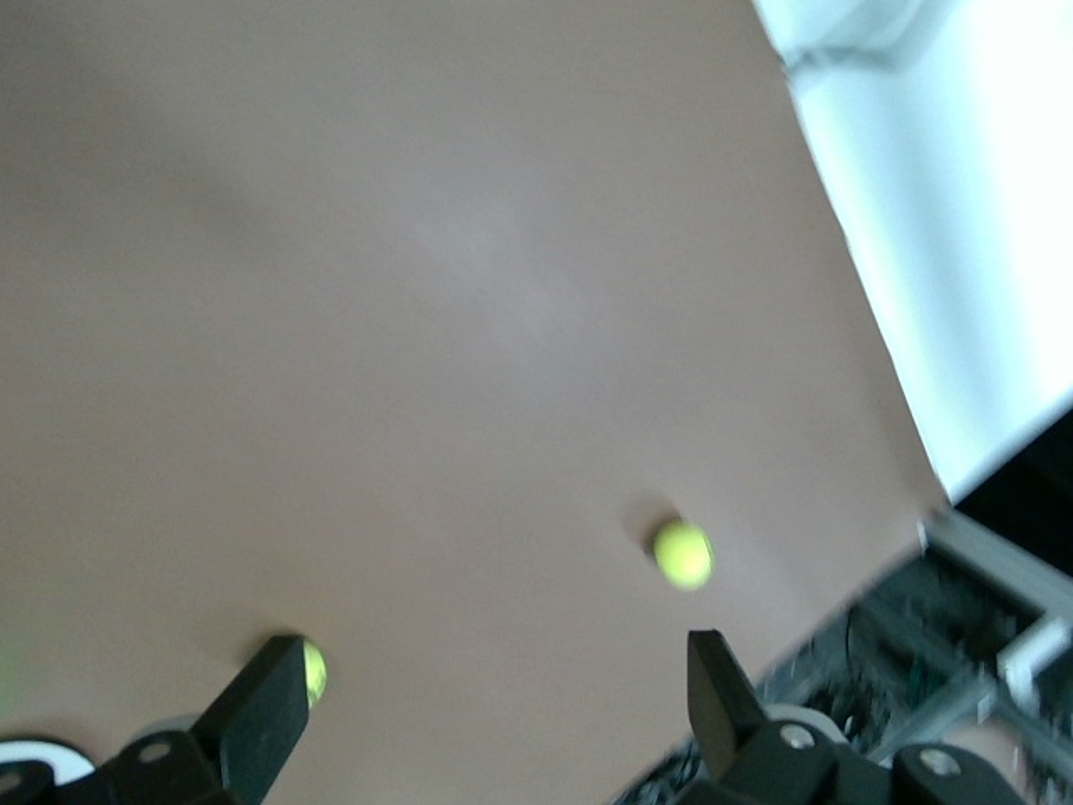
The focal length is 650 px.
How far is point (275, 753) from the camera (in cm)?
12.9
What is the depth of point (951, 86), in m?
0.674
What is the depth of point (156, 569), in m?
0.595
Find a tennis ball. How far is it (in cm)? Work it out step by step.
Location: (679, 545)
Edges: (669, 524), (700, 587)
Apparent size = sqrt((700 - 669)**2 + (587 - 524)**2) = 70 px
Real size ~ 8.1 cm
Distance from the camera = focal length * real size / apparent size = 650 * 8.1 / 70 = 75.2 cm
